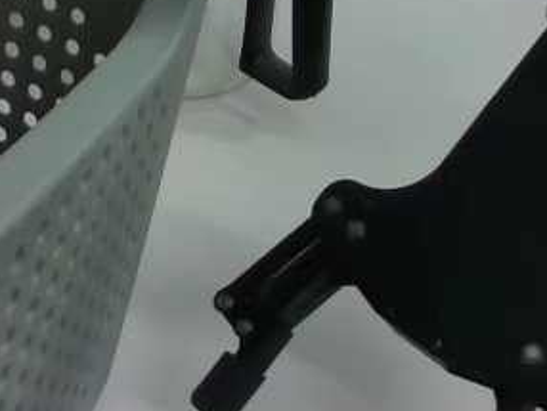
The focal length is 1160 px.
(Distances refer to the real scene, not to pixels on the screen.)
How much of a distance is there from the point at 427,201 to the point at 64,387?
0.338 feet

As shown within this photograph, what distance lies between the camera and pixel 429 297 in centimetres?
29.6

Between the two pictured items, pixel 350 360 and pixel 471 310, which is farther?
pixel 350 360

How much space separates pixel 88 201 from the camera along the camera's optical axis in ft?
0.805

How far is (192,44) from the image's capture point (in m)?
0.288

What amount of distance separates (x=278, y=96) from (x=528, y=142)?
262mm

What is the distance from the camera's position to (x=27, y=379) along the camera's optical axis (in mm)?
249

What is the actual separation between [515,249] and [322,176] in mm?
216

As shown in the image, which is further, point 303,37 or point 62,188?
point 303,37

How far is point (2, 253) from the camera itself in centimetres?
20.3

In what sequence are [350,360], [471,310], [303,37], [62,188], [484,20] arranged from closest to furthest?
[62,188] → [471,310] → [350,360] → [303,37] → [484,20]

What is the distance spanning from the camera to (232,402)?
13.18 inches

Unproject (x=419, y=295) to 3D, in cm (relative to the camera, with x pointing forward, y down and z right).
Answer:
(29.6, 2.3, 3.7)

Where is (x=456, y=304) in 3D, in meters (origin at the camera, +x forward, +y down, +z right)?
(0.293, 0.025, 0.046)

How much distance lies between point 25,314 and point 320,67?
29.4 cm

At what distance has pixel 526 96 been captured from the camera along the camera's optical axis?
0.300 meters

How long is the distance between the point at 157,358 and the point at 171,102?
0.407 ft

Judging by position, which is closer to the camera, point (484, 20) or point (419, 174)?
point (419, 174)

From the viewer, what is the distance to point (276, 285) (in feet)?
1.050

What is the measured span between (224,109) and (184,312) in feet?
0.469

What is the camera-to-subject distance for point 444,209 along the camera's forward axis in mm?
299

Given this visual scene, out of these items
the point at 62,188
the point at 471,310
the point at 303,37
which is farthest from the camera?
the point at 303,37

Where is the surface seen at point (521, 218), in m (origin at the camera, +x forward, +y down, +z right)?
(0.293, 0.003, 0.062)
